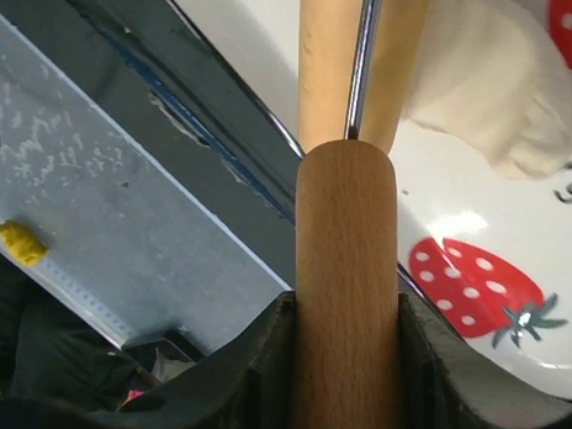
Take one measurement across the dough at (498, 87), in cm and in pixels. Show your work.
Real size ~ 5.6 cm
Edge pixels: (482, 153), (519, 6)
Size in pixels = sqrt((519 - 482)**2 + (153 - 6)**2) = 152 px
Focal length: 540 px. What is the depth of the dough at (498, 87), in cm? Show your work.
Depth = focal length * real size / size in pixels = 540 * 5.6 / 152 = 19.9 cm
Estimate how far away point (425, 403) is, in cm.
7.2
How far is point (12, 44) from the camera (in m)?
0.333
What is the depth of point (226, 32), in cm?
24.6
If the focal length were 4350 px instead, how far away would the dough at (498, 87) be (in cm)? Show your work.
Depth = focal length * real size / size in pixels = 4350 * 5.6 / 152 = 160.3 cm
